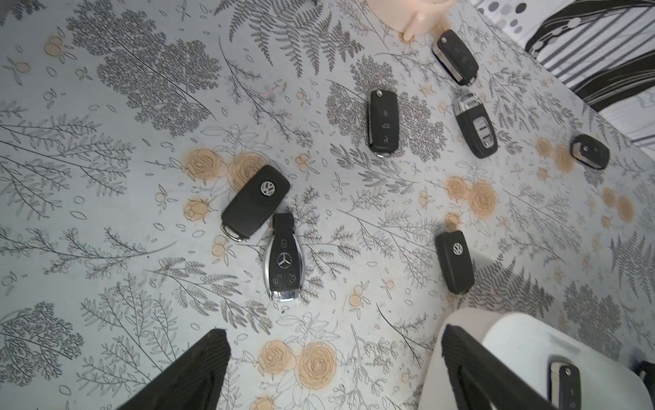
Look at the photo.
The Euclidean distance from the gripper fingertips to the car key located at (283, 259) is 12.0 cm.
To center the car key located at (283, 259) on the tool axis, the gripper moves 4.3 cm left and 4.6 cm down.
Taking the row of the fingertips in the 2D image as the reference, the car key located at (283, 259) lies above it.
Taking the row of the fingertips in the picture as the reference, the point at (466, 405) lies below it.
